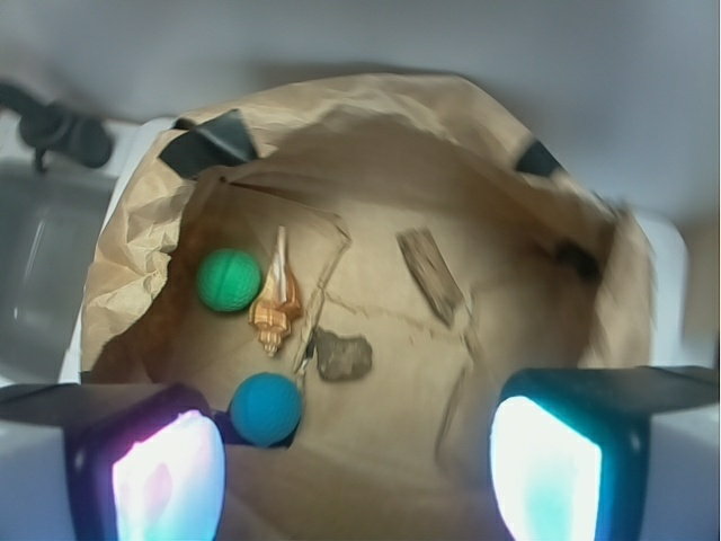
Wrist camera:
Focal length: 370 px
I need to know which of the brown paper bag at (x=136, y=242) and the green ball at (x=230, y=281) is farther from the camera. Looks like the green ball.
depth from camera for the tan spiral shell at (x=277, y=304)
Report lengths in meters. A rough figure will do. The tan spiral shell at (x=277, y=304) sits about 0.23 m away.
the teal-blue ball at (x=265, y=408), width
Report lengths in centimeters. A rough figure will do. I'd say 4 cm.
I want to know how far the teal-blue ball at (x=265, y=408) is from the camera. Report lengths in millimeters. It's about 211 mm away.
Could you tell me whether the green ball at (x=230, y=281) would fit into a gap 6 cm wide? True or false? True
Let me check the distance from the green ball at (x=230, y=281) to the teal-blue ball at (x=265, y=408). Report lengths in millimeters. ~78 mm
